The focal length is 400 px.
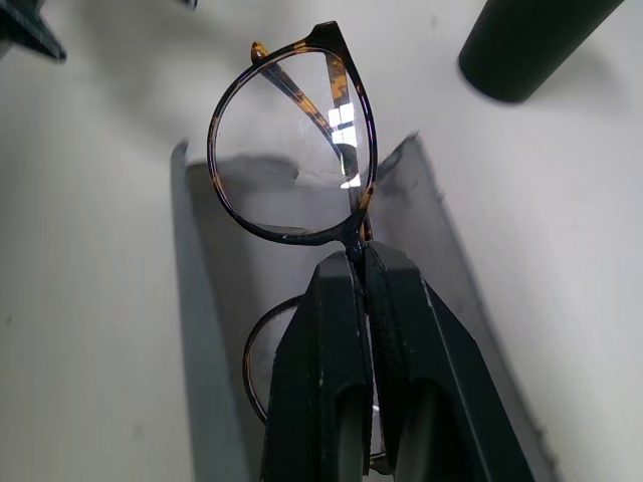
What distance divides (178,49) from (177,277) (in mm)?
147

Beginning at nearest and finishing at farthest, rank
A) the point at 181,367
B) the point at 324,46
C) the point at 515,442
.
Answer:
1. the point at 515,442
2. the point at 324,46
3. the point at 181,367

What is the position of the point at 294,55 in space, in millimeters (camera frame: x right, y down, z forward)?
(-7, -56, 118)

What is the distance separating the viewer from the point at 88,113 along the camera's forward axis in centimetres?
20.1

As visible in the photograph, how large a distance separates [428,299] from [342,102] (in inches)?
2.80

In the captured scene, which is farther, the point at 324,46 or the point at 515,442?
the point at 324,46

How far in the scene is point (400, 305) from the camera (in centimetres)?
6.8

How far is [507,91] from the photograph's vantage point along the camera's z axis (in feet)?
0.894

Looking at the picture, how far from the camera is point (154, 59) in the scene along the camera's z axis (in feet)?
0.743

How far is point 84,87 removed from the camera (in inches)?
8.17

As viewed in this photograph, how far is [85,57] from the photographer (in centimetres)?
21.7

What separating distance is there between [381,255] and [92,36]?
233mm

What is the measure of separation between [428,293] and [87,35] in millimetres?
249

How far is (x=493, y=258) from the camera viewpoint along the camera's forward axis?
0.211 m

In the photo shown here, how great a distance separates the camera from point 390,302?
69 mm

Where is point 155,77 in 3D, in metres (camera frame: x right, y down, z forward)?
(-0.091, -0.091, 0.221)

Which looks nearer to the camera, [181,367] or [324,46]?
[324,46]

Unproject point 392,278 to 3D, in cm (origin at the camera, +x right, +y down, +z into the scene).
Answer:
(1.4, 0.7, 7.5)

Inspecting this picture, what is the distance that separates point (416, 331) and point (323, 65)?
86mm

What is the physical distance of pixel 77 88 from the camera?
20.6 cm

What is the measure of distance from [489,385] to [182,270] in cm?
13.9

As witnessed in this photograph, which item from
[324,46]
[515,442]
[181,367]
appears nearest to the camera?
[515,442]
